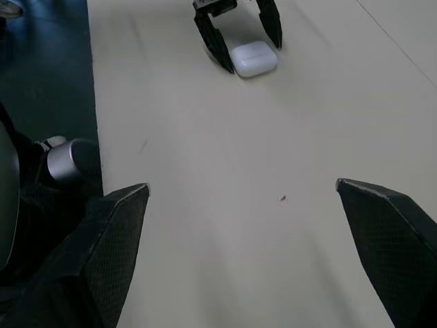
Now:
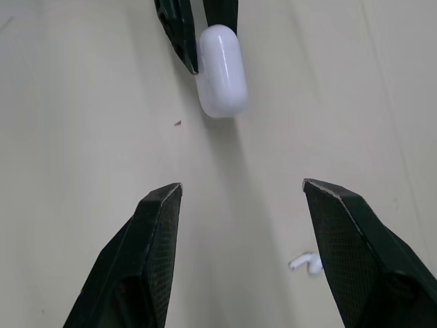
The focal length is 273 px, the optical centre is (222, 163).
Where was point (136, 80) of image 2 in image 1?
[233, 159]
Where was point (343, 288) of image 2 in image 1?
on the gripper
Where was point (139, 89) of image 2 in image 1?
[236, 166]
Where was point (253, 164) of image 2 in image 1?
hidden
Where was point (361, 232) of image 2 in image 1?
on the gripper
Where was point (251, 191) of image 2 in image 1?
hidden
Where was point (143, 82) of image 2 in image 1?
[238, 160]
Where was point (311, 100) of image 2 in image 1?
[390, 145]
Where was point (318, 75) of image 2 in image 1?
[389, 123]
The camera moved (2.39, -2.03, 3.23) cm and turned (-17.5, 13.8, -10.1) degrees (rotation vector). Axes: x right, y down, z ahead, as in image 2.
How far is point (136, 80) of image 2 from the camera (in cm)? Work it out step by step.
Match in image 1: (233, 159)
Lens distortion: small
With the camera's turn undone = (233, 159) rotated by (17.5, -13.8, 10.1) degrees = (174, 68)
Disparity in x = 174 - 136 = 38 px
Pixels from centre = 174 - 222 = -48 px
Depth = (focal length * move right - pixels from centre * move ahead) / disparity = (273 * 2.39 - (-48) * 3.23) / 38 = (652.47 - (-155.04)) / 38 = 807.51 / 38 = 21.3 cm
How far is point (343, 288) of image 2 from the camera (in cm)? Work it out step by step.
Match in image 1: it moves with the camera, so can't triangulate
Depth by eye: about 7.1 cm
